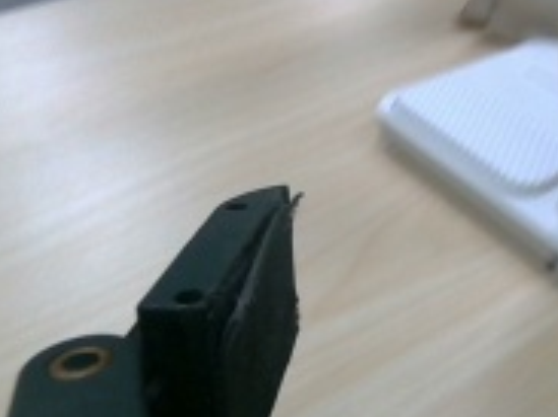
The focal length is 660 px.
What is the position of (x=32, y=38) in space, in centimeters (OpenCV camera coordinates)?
(-15.0, -10.7, 44.8)

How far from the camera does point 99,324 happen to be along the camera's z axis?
0.252 m

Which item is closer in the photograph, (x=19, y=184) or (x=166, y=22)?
(x=19, y=184)

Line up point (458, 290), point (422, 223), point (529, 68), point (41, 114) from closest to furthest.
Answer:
point (458, 290), point (422, 223), point (529, 68), point (41, 114)

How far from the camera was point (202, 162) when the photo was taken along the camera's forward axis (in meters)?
0.319

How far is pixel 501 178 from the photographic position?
0.813ft

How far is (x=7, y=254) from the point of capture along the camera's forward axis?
290 millimetres

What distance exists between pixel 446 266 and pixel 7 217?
18.7cm

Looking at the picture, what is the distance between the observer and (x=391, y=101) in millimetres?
297

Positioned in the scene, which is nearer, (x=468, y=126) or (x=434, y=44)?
(x=468, y=126)

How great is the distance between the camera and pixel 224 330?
74 mm

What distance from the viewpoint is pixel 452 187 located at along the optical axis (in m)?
0.271

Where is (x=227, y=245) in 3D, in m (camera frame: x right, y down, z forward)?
(-0.006, 0.004, 0.083)

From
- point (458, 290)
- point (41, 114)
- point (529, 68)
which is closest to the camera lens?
point (458, 290)

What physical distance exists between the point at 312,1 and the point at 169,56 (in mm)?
105

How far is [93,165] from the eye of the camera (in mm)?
330

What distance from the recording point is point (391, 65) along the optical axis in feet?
1.195

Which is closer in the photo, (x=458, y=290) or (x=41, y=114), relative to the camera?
(x=458, y=290)

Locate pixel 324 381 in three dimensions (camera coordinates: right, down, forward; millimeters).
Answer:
(15, 56, 215)

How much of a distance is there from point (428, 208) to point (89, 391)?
21.8 cm

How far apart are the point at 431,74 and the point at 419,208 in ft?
0.367

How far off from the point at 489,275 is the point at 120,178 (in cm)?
17.2

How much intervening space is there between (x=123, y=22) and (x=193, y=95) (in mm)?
117
